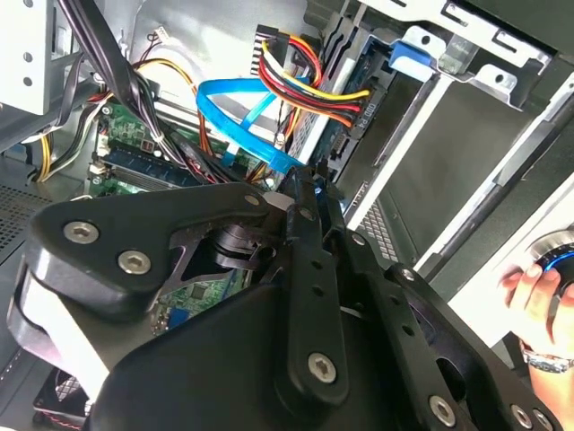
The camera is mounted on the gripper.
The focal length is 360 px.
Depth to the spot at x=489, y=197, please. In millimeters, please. 162 mm
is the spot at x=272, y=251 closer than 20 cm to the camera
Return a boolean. true
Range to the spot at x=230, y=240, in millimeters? 107 mm
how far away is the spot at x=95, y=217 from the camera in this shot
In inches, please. 2.9 in
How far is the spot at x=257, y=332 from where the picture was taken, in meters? 0.072 m
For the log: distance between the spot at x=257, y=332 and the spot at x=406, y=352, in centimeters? 3.2 cm
